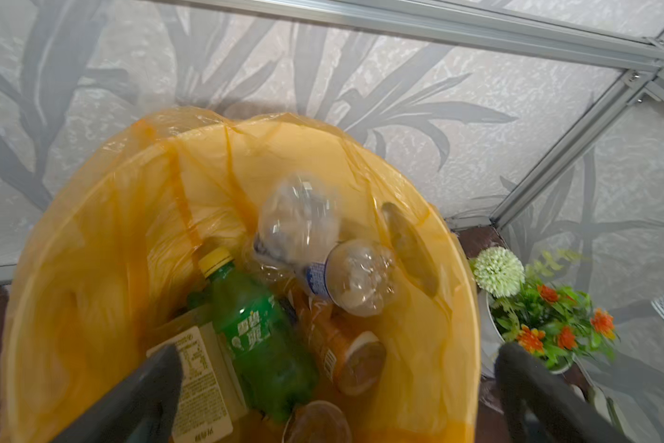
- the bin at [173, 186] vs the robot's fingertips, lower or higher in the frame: higher
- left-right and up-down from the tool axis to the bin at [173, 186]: left 13.3 cm, down 3.2 cm
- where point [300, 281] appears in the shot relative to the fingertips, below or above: above
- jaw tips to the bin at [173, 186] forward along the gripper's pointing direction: 17.2 cm
